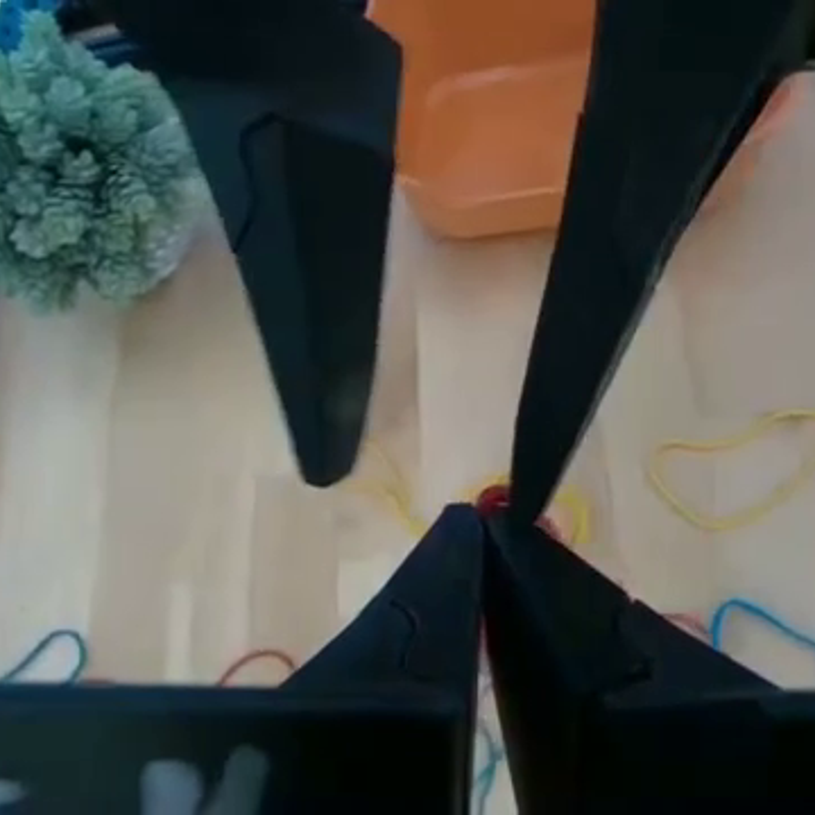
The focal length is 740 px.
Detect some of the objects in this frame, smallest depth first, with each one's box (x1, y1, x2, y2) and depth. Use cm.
yellow rubber band: [360, 441, 430, 539]; 38.0 cm
orange plastic container: [369, 0, 797, 238]; 44.4 cm

